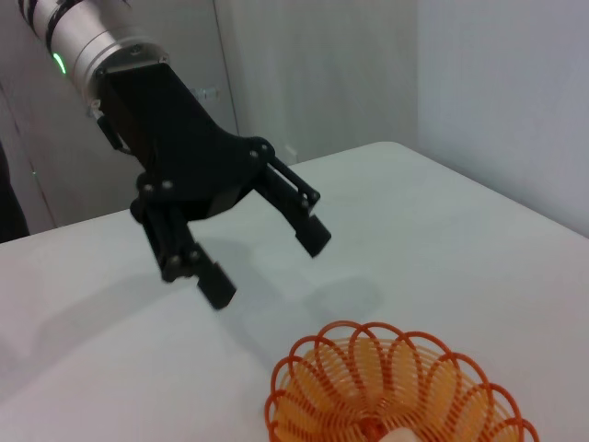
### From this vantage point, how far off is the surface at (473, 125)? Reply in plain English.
The surface at (473, 125) has a depth from the camera of 0.697 m.

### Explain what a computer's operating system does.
It manages the computer's hardware and lets other programs run and share its resources.

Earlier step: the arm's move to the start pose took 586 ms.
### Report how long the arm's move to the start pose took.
586 ms

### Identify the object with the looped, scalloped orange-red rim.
It is a woven basket, only partly in view at the bottom of the photo.

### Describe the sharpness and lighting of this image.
The image is slightly soft and grainy, with fairly even indoor lighting and faint shadows on the table.

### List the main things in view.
robot arm with gripper, woven basket, white table, pale walls

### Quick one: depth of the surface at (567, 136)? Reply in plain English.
As far as I can tell, the surface at (567, 136) is 0.565 m from the camera.

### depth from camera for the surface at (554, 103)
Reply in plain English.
As far as I can tell, the surface at (554, 103) is 0.571 m from the camera.

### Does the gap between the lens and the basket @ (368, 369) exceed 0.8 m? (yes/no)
No

